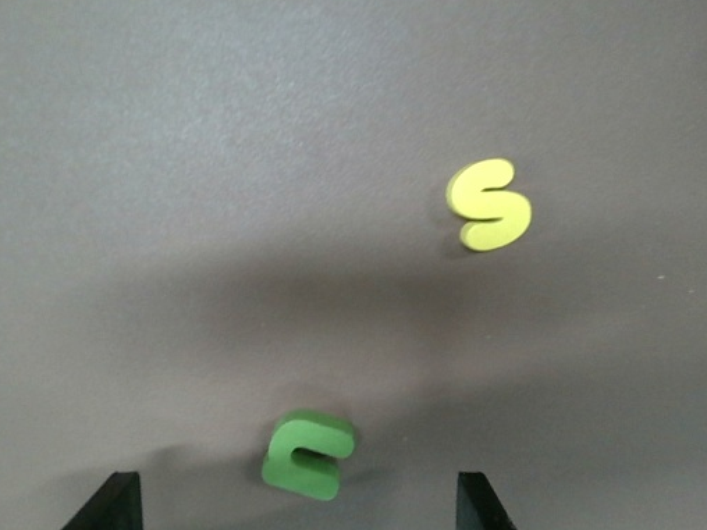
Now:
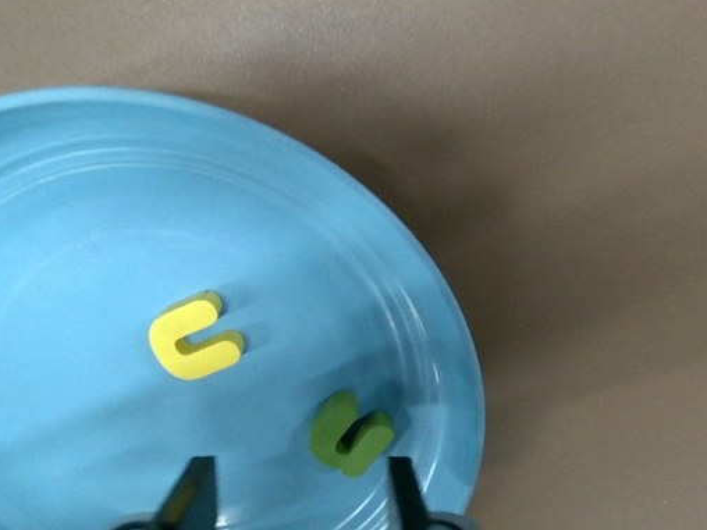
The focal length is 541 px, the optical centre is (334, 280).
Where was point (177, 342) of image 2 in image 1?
out of view
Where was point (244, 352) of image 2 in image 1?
out of view
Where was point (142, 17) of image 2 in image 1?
out of view
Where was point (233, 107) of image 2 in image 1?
out of view
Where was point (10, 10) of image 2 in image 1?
out of view
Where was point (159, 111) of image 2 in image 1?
out of view
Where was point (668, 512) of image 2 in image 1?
out of view
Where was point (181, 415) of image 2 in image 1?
out of view
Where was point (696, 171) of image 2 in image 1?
out of view
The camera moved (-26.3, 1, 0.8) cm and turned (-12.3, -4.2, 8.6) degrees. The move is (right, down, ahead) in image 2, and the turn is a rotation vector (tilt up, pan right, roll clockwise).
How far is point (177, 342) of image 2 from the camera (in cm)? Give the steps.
In image 1: out of view, so can't triangulate
Depth by eye ~ 16.0 cm
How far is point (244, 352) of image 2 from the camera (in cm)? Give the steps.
In image 1: out of view, so can't triangulate
Depth by eye ~ 16.6 cm
